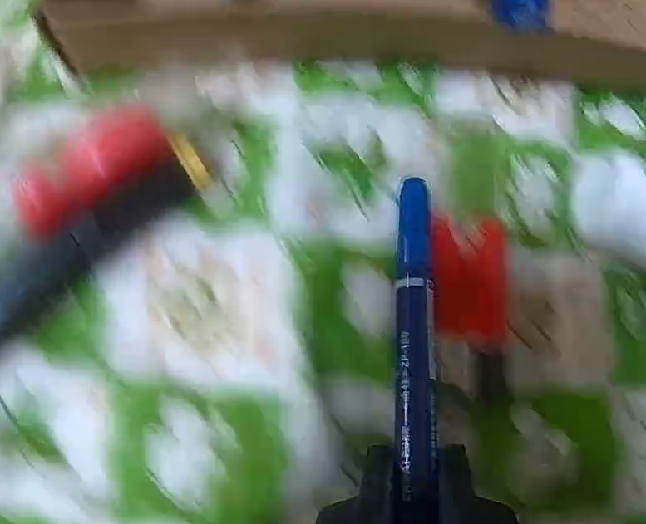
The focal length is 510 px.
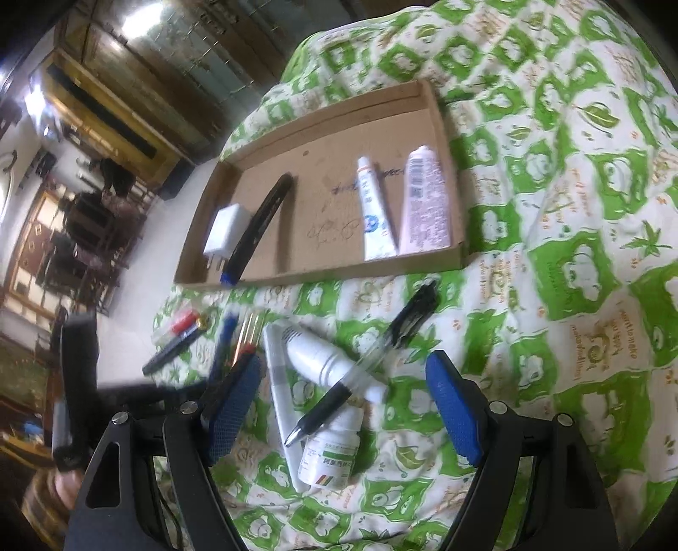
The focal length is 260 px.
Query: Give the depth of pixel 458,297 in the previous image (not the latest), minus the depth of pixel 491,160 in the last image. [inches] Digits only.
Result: -1.6
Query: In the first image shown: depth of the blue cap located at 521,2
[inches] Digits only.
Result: 4.1
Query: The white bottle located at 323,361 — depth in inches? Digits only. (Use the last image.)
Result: 6.4
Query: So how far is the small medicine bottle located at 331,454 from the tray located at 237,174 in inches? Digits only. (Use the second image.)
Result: 14.9
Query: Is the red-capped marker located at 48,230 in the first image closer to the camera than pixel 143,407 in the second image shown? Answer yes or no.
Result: yes
